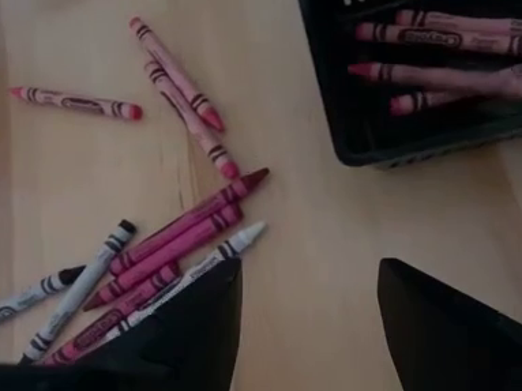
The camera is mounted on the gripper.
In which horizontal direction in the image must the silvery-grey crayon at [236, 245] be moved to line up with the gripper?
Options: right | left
right
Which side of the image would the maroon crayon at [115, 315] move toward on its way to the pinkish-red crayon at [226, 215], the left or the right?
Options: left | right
right
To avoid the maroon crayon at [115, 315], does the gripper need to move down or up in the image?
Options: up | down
up
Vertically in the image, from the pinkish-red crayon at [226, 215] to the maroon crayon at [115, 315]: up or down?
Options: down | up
down
